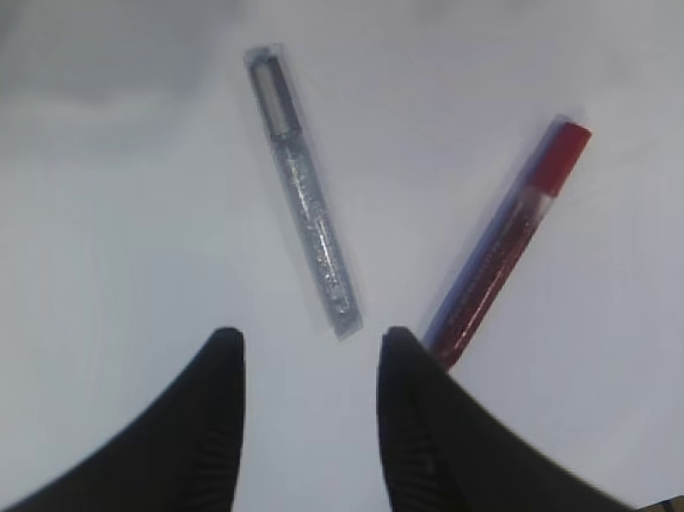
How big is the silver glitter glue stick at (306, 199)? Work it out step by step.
Actual span ≈ 13.4 cm
Edge pixels: (258, 48), (349, 334)
Span in the image = √((349 − 258)² + (334 − 48)²) = 300 px
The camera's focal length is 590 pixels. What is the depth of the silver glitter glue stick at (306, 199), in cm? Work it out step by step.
Distance = focal length × actual span ÷ span in the image = 590 × 13.4 ÷ 300 = 26.4 cm
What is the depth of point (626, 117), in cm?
27.1
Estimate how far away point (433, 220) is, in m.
0.27
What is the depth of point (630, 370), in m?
0.31
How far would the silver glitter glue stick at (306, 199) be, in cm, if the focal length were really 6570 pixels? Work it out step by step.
Distance = focal length × actual span ÷ span in the image = 6570 × 13.4 ÷ 300 = 293.5 cm
